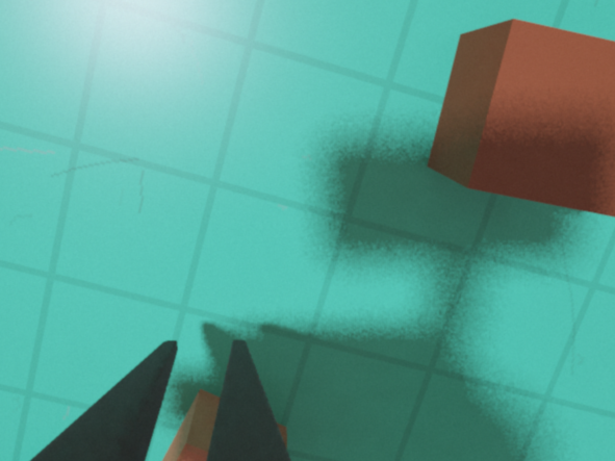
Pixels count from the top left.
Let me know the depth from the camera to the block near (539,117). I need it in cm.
The camera is separated from the block near (539,117) by 13.4 centimetres.
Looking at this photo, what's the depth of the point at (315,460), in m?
The estimated depth of the point at (315,460) from the camera is 0.197 metres.
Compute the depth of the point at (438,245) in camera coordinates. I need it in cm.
Along the camera's viewing axis, the point at (438,245) is 18.1 centimetres out.
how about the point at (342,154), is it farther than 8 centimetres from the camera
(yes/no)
Yes.
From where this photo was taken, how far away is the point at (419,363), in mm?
The z-distance from the camera to the point at (419,363) is 190 millimetres.
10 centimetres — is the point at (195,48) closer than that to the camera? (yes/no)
No.
